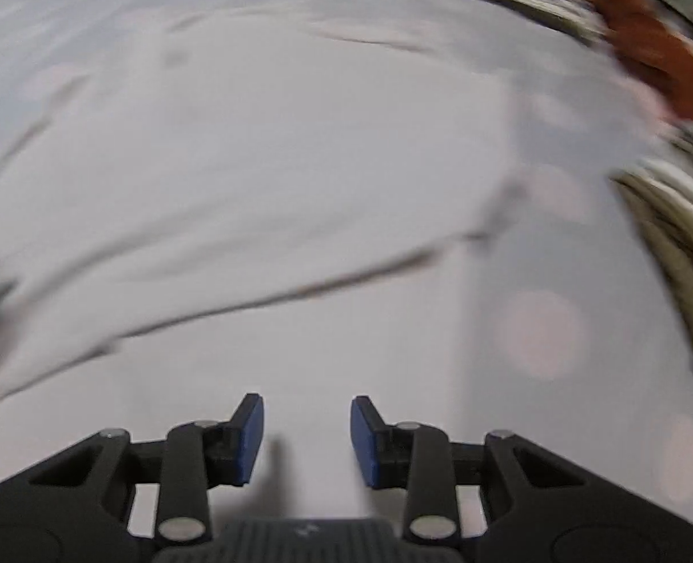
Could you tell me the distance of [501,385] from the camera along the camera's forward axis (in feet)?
0.759

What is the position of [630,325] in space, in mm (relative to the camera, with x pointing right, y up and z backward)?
(219, -30, -272)

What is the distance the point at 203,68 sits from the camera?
34.5 centimetres

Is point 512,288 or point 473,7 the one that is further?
point 473,7

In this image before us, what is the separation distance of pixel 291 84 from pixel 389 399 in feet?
0.912

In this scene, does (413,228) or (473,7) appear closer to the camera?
(413,228)

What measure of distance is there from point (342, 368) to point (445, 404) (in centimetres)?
5.9

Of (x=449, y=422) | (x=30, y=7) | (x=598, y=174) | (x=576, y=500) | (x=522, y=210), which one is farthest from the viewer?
(x=30, y=7)

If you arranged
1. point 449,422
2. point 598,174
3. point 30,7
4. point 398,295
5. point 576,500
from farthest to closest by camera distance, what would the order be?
point 30,7 > point 598,174 > point 398,295 > point 449,422 > point 576,500

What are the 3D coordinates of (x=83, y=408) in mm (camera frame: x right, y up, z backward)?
(-132, -63, -179)

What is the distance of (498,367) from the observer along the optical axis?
9.33 inches

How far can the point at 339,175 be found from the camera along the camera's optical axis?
0.293 meters

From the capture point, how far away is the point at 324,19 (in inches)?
16.86

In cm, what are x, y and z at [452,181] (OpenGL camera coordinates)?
(8.1, 7.6, -31.2)

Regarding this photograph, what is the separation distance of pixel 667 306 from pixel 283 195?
32.8cm

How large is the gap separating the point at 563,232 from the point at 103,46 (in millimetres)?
485

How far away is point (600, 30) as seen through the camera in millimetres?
534

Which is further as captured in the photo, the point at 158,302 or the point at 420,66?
the point at 420,66

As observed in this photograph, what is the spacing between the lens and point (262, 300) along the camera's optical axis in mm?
225

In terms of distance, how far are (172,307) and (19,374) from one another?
9.8cm

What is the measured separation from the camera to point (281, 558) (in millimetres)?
47

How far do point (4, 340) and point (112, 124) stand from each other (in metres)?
0.195

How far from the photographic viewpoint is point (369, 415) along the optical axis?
11.2 cm
